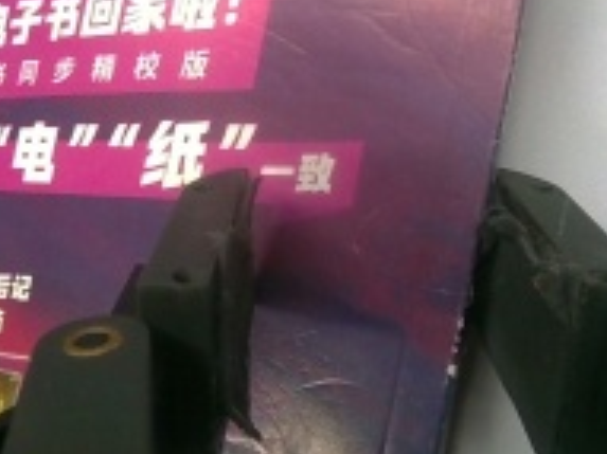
| camera-to-surface at 55,363 distance | 6.6 cm |
| which farther the surface at 220,198 vs the surface at 14,449 | the surface at 220,198 |
| viewer distance to the surface at 328,230 | 9.1 cm |
| the surface at 23,176 depth from viewpoint | 12.6 cm |
| the surface at 532,150 observed depth | 10.8 cm |
| the surface at 230,169 distance from lens | 9.5 cm |
| straight-line distance the surface at 230,169 to the surface at 14,449 | 4.8 cm |
| distance the surface at 220,198 to the surface at 55,363 | 3.1 cm |
